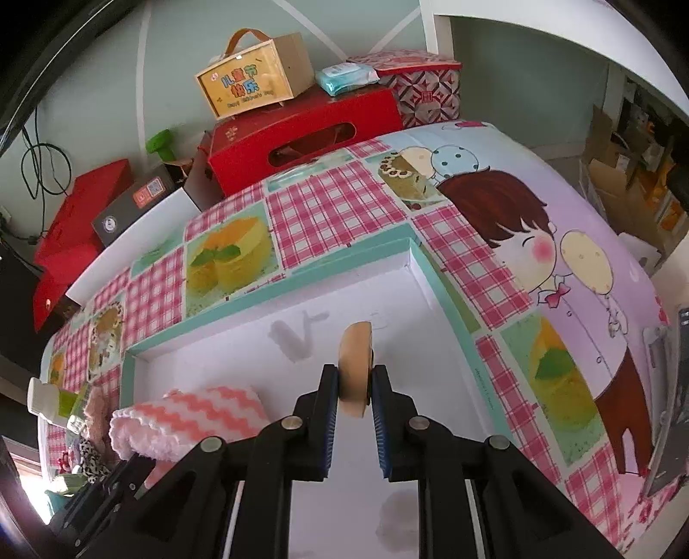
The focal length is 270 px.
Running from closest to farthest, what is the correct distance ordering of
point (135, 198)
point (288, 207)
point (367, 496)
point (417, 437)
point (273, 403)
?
point (417, 437) → point (367, 496) → point (273, 403) → point (288, 207) → point (135, 198)

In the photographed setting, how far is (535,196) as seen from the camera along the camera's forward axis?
0.206 metres

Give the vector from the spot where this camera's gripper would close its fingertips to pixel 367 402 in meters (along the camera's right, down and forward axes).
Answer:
(0.007, 0.010, -0.012)

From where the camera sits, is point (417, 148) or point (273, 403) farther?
point (417, 148)

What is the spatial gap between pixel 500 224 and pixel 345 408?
204mm

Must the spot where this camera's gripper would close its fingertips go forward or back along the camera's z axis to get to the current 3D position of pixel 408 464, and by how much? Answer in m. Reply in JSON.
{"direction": "back", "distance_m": 0.064}

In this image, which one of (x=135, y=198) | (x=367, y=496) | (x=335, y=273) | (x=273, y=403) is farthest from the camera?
(x=135, y=198)

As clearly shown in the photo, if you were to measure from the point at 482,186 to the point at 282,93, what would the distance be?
38.3cm

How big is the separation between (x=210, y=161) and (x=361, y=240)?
1.020 feet

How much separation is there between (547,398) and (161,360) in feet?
1.085

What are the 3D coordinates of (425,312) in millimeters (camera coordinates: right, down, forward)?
(54, 7, 183)

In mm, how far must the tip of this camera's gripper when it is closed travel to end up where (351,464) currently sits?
66

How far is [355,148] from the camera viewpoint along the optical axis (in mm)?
313

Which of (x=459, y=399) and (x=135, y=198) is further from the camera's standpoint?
(x=135, y=198)

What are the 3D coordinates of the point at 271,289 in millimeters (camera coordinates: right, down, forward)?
(-58, -10, 191)

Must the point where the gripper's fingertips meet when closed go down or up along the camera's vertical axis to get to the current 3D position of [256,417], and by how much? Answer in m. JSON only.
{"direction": "down", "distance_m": 0.037}

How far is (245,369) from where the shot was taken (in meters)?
0.191

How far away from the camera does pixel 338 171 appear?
0.942 ft

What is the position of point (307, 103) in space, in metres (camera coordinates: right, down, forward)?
(-0.073, -0.350, 0.362)

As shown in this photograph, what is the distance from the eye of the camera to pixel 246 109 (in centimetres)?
38.9

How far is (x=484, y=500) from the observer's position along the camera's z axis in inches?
1.98

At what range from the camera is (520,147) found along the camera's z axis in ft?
0.828

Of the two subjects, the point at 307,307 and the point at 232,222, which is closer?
the point at 307,307

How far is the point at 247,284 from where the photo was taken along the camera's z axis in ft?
0.769

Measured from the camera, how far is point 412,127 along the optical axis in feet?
1.522

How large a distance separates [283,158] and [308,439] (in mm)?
419

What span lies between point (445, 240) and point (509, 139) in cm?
22.9
